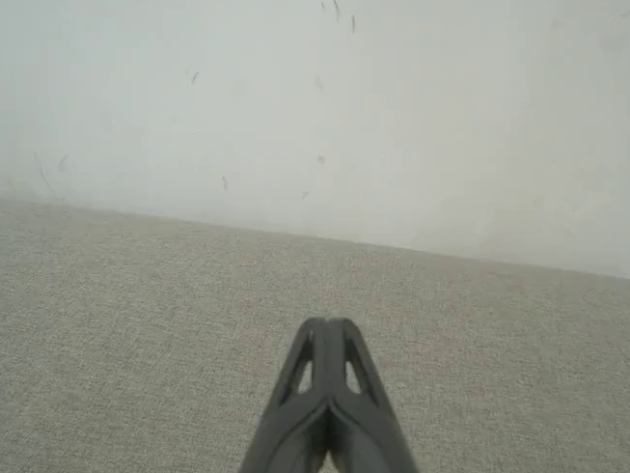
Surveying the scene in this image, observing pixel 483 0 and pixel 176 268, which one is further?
pixel 483 0

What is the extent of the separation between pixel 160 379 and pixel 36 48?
18.89 inches

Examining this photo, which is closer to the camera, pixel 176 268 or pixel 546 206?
pixel 176 268

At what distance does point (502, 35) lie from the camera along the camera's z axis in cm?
48.1

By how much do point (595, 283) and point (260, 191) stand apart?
0.393 m

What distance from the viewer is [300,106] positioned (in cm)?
55.6

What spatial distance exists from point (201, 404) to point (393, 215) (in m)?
0.384

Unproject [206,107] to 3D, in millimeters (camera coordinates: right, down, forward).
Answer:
(-126, -151, 576)

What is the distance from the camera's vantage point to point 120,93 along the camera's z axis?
587mm

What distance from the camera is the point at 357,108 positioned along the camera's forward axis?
0.545m

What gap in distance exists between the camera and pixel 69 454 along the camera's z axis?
0.806ft

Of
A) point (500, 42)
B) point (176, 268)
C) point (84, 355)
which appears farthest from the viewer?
point (500, 42)

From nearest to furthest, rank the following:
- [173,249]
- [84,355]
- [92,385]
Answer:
[92,385]
[84,355]
[173,249]

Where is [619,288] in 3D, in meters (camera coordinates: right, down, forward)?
(0.296, 0.050, 0.447)

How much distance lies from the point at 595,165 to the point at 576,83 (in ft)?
0.318

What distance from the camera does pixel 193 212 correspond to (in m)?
0.652

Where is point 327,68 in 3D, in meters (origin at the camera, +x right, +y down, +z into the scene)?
(0.014, -0.181, 0.528)

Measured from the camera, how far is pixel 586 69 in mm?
482

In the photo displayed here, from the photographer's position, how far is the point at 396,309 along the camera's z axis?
37.7cm

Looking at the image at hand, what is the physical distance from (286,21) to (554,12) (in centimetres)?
26.6

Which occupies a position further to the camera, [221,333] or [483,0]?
[483,0]

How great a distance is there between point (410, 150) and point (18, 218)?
1.386 ft

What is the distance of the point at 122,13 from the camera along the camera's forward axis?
54.0 centimetres
